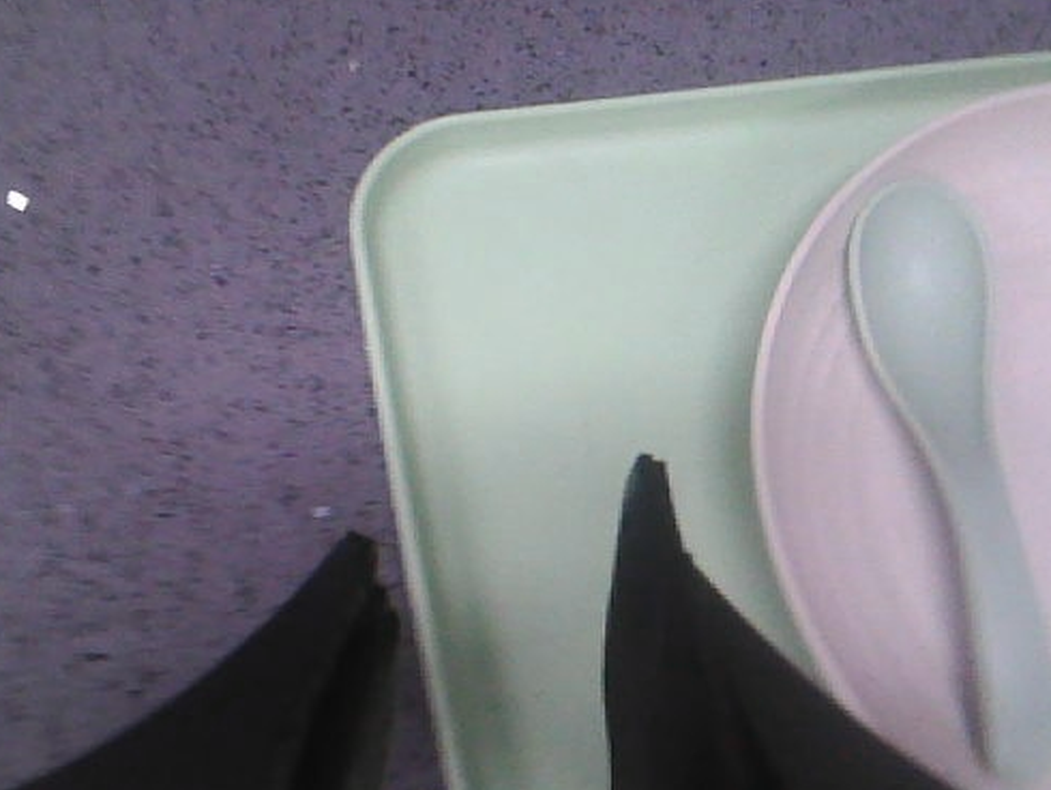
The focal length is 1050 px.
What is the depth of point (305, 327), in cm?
27.0
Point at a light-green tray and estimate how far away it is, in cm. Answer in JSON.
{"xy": [569, 262], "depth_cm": 27.8}
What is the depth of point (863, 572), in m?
0.251
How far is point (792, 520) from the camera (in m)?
0.252
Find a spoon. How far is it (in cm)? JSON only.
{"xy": [916, 256], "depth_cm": 26.4}
